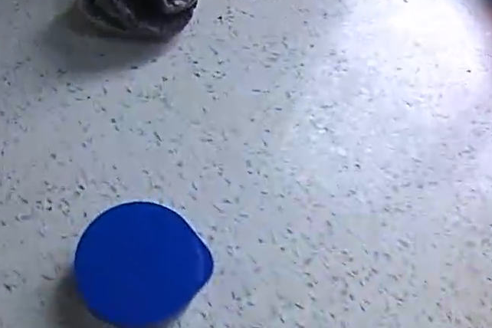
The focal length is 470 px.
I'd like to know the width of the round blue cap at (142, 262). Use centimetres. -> 4.7
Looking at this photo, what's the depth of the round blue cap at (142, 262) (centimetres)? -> 16.6
